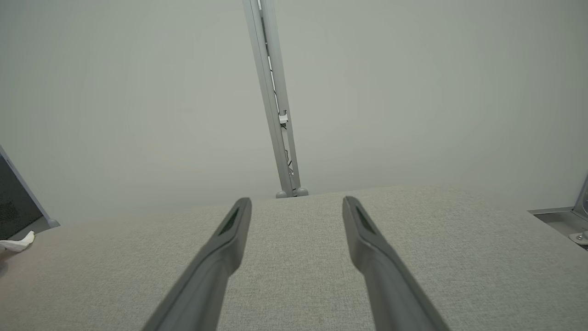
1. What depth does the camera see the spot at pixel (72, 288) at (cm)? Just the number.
30.3
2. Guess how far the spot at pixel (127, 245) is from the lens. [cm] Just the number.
38.6
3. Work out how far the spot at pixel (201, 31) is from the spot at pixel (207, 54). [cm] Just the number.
5.5
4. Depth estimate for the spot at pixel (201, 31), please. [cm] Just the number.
59.5
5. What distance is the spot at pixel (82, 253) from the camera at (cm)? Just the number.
38.7
